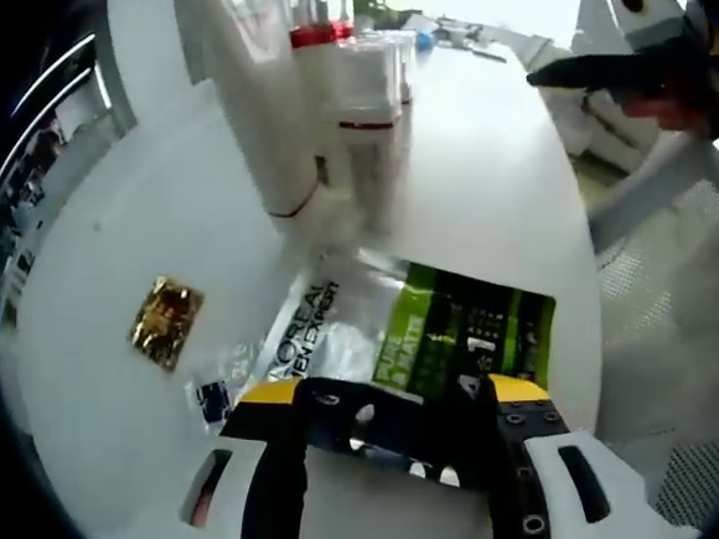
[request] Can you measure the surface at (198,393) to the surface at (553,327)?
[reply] 8.6 in
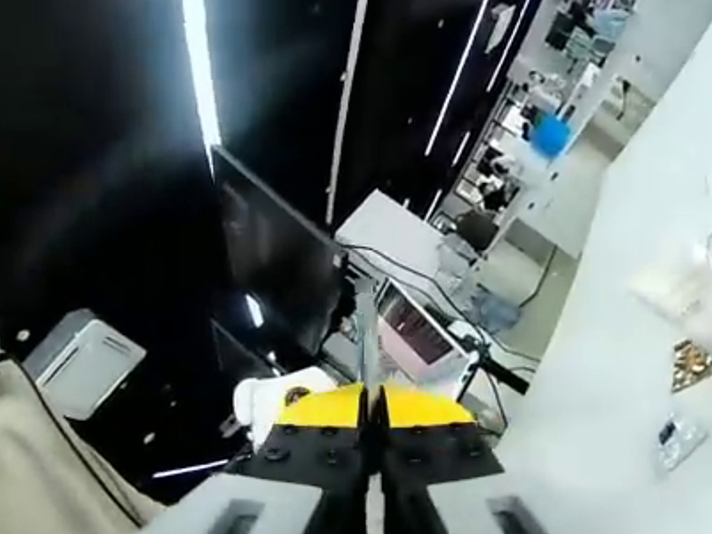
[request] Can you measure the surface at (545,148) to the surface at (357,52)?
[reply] 68.3 in
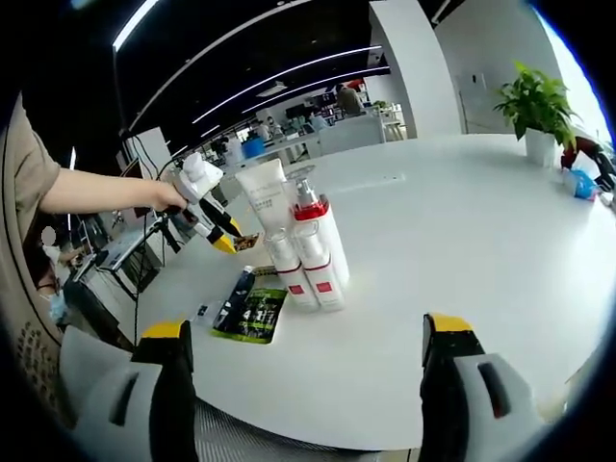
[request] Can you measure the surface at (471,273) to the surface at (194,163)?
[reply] 17.5 in
